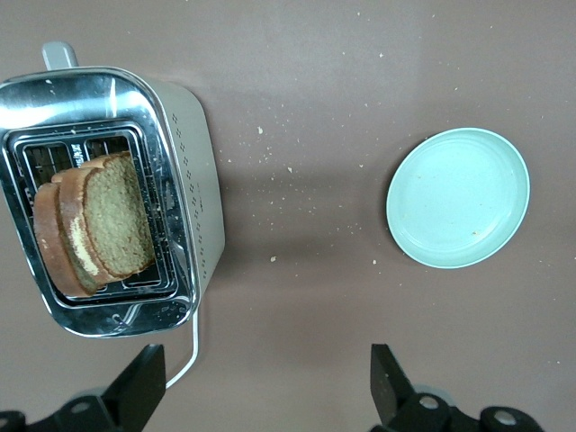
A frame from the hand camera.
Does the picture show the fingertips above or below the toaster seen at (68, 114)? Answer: below
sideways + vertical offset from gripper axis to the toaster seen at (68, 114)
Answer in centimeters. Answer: left: 17.0 cm, up: 13.7 cm
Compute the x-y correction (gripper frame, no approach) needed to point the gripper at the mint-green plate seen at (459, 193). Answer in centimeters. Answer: right: 24.9 cm, up: 7.0 cm
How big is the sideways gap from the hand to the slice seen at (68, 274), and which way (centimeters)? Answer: left: 16.6 cm
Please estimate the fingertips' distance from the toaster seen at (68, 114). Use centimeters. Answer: roughly 25.2 cm
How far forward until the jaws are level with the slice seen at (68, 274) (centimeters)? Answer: roughly 11.1 cm
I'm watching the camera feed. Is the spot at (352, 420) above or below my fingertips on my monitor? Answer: below
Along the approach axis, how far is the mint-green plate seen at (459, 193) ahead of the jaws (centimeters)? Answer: roughly 33.7 cm
